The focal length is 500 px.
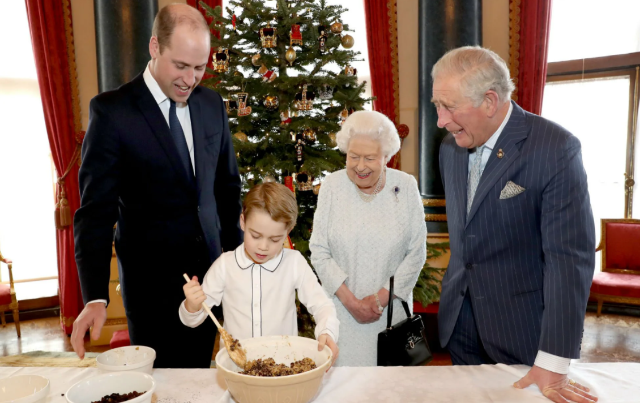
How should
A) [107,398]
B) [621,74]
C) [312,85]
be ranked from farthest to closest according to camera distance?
1. [621,74]
2. [312,85]
3. [107,398]

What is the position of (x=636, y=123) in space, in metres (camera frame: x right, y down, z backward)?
(3.42, -0.84, -5.41)

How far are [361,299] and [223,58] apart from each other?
203cm

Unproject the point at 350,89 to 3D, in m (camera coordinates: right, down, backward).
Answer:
(0.22, -0.80, -3.60)

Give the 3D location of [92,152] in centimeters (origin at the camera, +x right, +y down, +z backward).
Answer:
(-78, -17, -172)

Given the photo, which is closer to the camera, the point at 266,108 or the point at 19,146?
the point at 266,108

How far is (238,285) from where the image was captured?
5.65ft

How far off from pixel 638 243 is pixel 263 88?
13.6 feet

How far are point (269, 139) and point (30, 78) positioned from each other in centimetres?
353

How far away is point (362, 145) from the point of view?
2148 mm

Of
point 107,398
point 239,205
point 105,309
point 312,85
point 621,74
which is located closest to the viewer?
point 107,398

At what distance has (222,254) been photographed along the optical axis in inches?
70.2

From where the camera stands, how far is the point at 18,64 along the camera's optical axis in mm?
5430

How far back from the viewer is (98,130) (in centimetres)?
174

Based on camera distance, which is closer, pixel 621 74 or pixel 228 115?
pixel 228 115

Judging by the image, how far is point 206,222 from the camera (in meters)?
1.89

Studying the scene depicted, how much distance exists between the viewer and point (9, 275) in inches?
188

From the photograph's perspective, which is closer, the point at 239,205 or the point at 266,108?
the point at 239,205

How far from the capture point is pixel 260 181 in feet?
11.4

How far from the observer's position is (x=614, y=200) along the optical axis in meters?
5.64

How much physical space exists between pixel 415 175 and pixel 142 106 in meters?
4.44

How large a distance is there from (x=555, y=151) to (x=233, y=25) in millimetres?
2645

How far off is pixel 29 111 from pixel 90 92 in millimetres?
690
